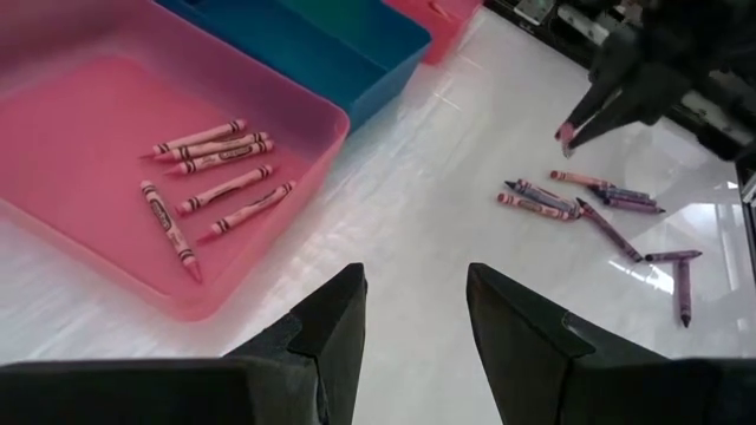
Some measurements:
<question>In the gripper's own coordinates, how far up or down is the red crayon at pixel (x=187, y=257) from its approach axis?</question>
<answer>down: 6.0 cm</answer>
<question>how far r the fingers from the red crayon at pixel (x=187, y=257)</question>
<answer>20.6 cm</answer>
